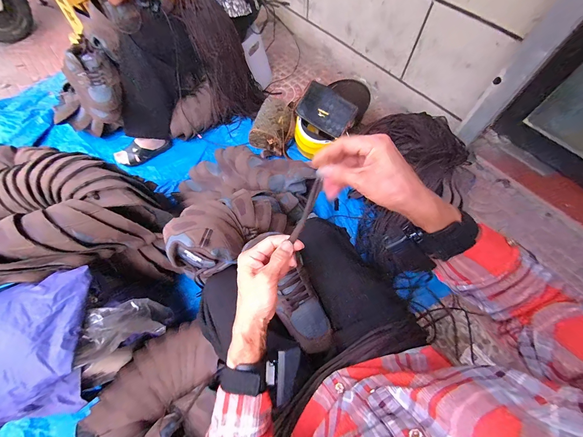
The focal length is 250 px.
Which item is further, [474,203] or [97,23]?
[474,203]

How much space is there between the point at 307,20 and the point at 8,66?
71.91 inches

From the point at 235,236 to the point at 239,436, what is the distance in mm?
305

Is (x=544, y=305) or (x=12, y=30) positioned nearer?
(x=544, y=305)

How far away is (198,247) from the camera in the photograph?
0.427 m

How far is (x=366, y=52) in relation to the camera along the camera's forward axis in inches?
48.64

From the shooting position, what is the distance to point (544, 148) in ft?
3.525

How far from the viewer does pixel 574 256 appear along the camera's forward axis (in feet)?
3.036

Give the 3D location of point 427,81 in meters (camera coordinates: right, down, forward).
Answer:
(0.582, -0.586, 1.077)

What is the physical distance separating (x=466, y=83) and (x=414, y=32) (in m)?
0.292

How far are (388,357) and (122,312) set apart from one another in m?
0.565

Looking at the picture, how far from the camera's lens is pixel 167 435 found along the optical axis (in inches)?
20.43

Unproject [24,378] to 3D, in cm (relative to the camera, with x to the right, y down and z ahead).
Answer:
(-49.2, 29.4, 46.4)

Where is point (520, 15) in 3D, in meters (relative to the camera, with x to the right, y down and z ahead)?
(0.694, -0.616, 0.764)

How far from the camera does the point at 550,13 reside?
2.390 feet

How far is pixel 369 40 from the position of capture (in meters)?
1.187

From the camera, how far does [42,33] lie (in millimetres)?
1684

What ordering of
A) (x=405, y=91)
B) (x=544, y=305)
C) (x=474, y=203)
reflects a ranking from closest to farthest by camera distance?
(x=544, y=305) → (x=474, y=203) → (x=405, y=91)

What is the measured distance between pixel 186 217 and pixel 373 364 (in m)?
0.405

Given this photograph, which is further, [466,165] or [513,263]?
[466,165]

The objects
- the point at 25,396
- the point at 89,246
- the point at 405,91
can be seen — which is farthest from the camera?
the point at 405,91

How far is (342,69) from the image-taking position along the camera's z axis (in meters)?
1.399

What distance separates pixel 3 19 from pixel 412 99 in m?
2.463
